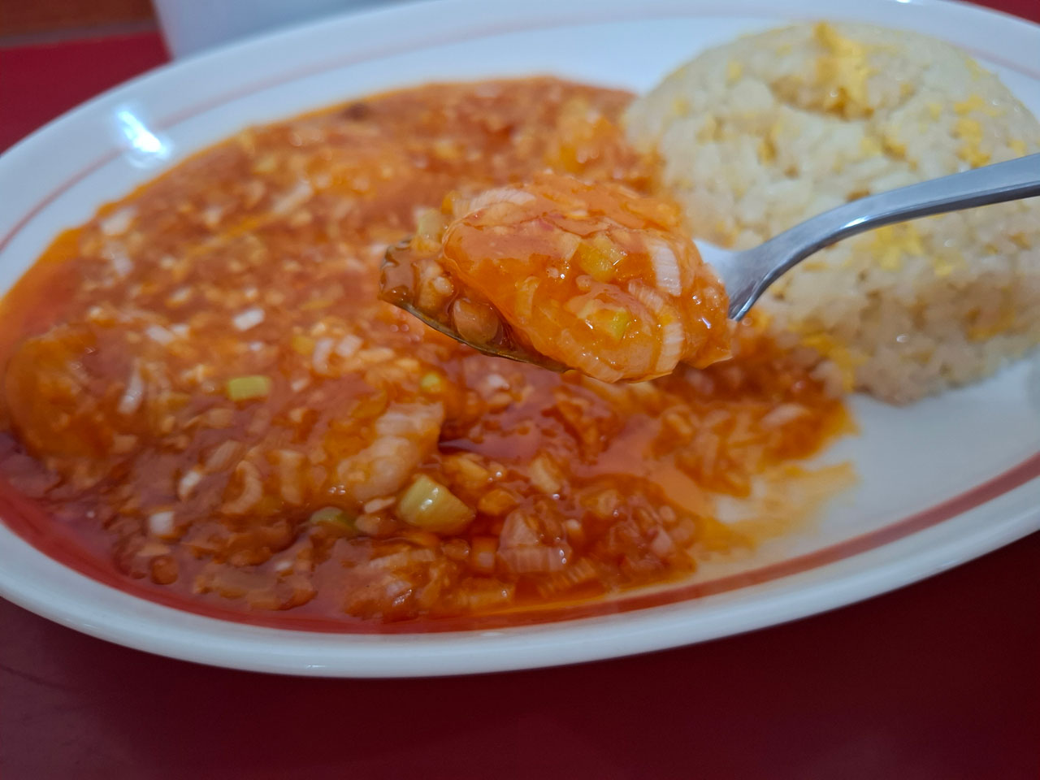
[request] What is the depth value of the shrimp at pixel (x=565, y=279)?
a. 17.2cm
b. 7.4cm
c. 4.8cm
d. 11.3cm
[reply] a.
[request] What's the distance to the chopped green onion at pixel (x=433, y=507) from the camera position?
a. 9.2cm
b. 18.3cm
[reply] b.
[request] How far away from the viewer does the spot at (x=840, y=63) sit?
a. 22.4cm
b. 12.9cm
[reply] a.
[request] the spot at (x=693, y=306) further than 40cm from cam
a. Yes
b. No
[reply] b.
[request] Relative to the camera, is the spot at (x=116, y=353) farther off than the spot at (x=132, y=209)?
a. No
b. Yes
[reply] a.
